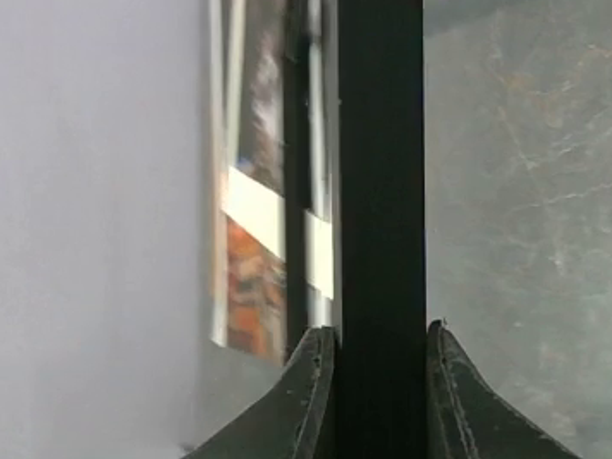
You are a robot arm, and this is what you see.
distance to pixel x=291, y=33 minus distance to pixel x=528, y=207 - 27.2 cm
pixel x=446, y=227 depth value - 37.4 cm
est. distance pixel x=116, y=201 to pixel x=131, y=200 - 1.8 cm
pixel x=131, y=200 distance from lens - 95.4 cm
